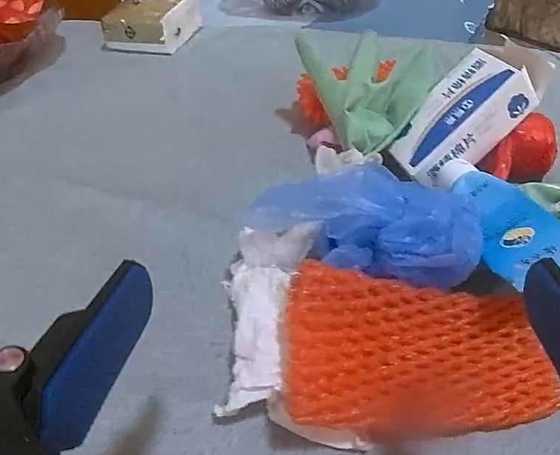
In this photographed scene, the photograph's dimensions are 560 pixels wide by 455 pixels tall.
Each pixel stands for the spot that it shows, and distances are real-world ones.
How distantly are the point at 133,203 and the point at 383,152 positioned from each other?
0.183m

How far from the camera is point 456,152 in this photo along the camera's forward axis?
0.890ft

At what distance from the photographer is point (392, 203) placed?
207 millimetres

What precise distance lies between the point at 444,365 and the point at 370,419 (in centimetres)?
4.3

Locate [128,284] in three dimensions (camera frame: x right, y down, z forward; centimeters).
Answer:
(-3.6, 1.5, 10.5)

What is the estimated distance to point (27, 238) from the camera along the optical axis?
29.1 centimetres

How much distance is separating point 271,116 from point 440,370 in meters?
0.279

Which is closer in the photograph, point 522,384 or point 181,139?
point 522,384

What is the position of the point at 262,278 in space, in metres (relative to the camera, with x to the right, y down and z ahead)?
(-0.009, 0.025, 0.219)

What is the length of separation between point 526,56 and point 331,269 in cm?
20.9

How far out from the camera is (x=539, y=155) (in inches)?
10.79

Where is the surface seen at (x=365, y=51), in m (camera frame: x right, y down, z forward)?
(0.067, -0.140, 0.337)

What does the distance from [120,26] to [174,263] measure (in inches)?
16.16

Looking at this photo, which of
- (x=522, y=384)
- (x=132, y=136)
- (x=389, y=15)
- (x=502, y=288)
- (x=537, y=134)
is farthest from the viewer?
(x=389, y=15)

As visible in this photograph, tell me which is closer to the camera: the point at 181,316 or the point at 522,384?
the point at 522,384

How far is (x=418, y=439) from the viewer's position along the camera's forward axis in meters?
0.177

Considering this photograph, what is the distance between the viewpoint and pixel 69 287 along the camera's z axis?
0.257 m

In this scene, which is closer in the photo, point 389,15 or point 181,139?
point 181,139

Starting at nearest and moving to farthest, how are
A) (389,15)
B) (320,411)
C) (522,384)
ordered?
(320,411) < (522,384) < (389,15)

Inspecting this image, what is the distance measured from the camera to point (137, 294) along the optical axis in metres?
0.109

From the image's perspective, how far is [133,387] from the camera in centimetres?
20.8

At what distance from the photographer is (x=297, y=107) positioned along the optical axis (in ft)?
1.319

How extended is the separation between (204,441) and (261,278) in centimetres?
8.4
